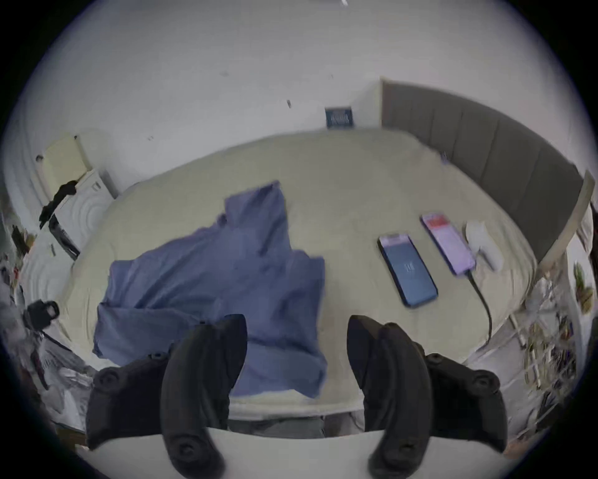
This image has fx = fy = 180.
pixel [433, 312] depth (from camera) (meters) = 0.231
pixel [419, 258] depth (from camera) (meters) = 0.295
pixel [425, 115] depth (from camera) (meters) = 0.514
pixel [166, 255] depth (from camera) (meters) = 0.356
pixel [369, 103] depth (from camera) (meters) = 0.875
